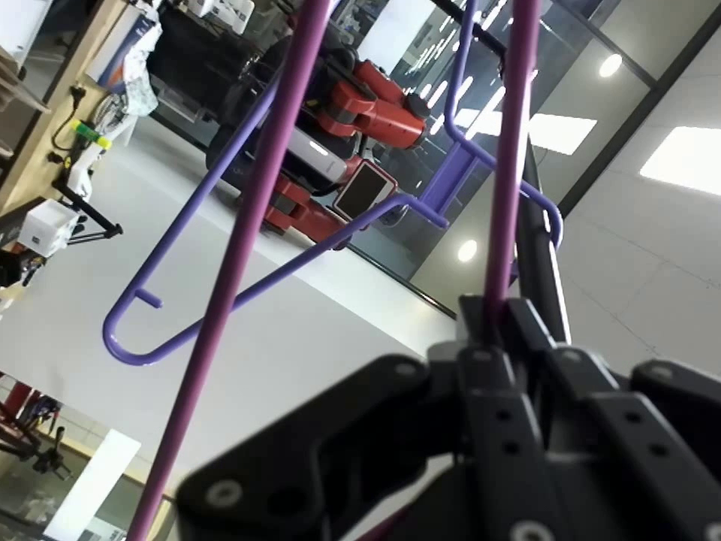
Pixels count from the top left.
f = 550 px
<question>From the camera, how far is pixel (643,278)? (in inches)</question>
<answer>86.2</answer>
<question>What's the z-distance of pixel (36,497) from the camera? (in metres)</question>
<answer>3.930</answer>
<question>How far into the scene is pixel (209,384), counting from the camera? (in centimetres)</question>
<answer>237.4</answer>
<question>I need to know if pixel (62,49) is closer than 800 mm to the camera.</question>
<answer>No</answer>
